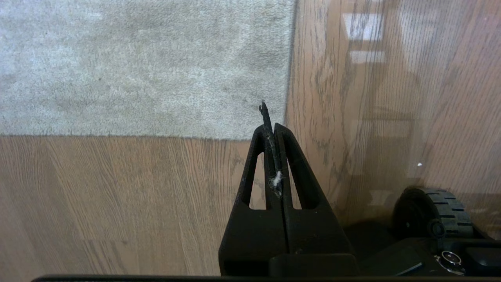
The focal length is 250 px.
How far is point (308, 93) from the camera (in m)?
0.467
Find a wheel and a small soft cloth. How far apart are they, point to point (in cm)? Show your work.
Wheel: at (425, 205), depth ≈ 46.6 cm
Small soft cloth: at (136, 67), depth ≈ 44.6 cm
Offset in the image plane ≈ 58.1 cm
Depth offset = 46.6 − 44.6 = 2.0 cm
Straight-line distance = √(offset in the image plane² + depth offset²) = √(58.1² + 2.0²) = 58.1 cm
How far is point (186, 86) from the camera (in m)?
0.454
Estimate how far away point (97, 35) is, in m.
0.427
